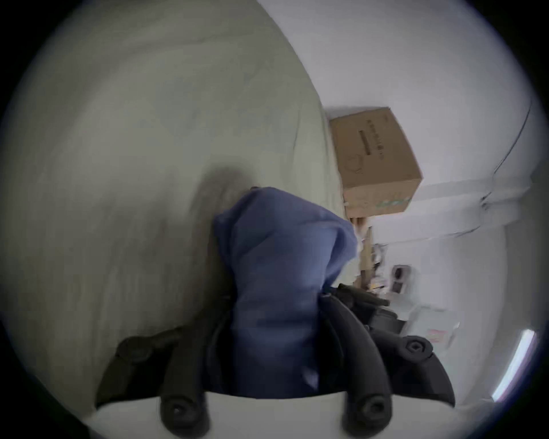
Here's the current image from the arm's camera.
- Distance (the surface at (x=399, y=173), the surface at (x=340, y=167)) (metres): 0.346
- Distance (the surface at (x=405, y=182), the surface at (x=392, y=130)) (metres): 0.370
- Distance (the surface at (x=417, y=197), the surface at (x=358, y=136)) (metres): 1.680
- lens-to-surface at (x=358, y=136) distance (metres): 0.868
- more distant of the surface at (x=405, y=182) / the surface at (x=340, y=167): surface at (x=340, y=167)
- the surface at (x=362, y=180) camera distance (metres): 0.793
- depth of the surface at (x=399, y=173) (metres): 0.684
